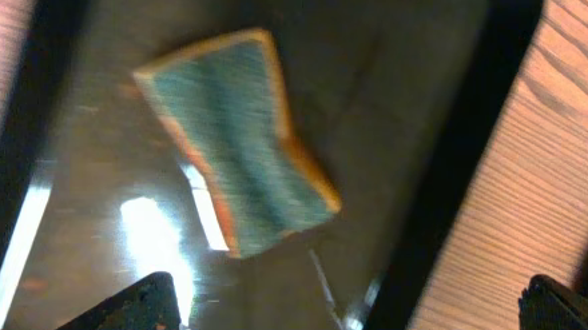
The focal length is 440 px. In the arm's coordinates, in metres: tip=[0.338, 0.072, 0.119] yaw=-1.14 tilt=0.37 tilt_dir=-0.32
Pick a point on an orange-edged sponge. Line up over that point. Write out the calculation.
Orange-edged sponge: pixel (241, 142)
Spot straight below the gripper: (289, 174)
Error right in the image ~ -0.020 m
Error up in the image ~ 0.017 m
Image right, in the arm's axes = (cos(yaw), sin(yaw)) = (cos(-1.14), sin(-1.14)) = (0.418, -0.909)
Image up, in the arm's axes = (-sin(yaw), cos(yaw)) = (0.909, 0.418)
Move = error right * image right + error up * image up = -0.020 * (0.418, -0.909) + 0.017 * (0.909, 0.418) = (0.007, 0.025) m
Target = tip + move = (0.338, 0.072) + (0.007, 0.025) = (0.345, 0.097) m
Distance to move = sqrt(0.007**2 + 0.025**2) = 0.026 m
Already lined up (within 0.02 m)? 0.026 >= 0.02, so no
